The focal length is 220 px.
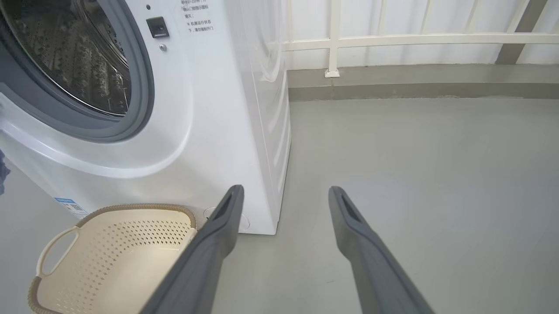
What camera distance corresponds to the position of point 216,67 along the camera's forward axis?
9.99 inches

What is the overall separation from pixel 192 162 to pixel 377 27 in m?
0.976

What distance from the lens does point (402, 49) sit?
0.997 m

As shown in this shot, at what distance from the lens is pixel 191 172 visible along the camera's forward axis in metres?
0.385

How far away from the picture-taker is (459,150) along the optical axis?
0.654m

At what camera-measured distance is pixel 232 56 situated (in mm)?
244

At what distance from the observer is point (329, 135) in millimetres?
791

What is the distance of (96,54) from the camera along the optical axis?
1.758 feet

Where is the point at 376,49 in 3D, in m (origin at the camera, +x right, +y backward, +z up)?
(0.467, -1.011, 0.515)

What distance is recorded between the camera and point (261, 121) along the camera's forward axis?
35.4cm

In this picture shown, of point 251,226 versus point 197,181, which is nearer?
point 197,181

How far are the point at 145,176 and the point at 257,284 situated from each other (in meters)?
0.314

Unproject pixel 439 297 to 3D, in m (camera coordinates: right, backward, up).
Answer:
(0.297, -0.380, -0.262)

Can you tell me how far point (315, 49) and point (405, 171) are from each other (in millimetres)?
709

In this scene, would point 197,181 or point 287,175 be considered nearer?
point 197,181

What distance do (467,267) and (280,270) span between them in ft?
1.241

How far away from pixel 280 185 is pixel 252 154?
22.8cm

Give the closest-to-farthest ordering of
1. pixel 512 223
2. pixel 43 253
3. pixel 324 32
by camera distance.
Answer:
pixel 43 253 → pixel 512 223 → pixel 324 32

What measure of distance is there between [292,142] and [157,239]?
1.680 feet

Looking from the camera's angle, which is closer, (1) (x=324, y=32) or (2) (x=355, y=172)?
(2) (x=355, y=172)

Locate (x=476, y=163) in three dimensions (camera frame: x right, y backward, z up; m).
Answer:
(0.579, -0.605, -0.021)

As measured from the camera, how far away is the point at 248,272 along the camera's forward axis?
0.459m

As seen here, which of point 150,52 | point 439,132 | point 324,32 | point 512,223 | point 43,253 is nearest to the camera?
point 150,52
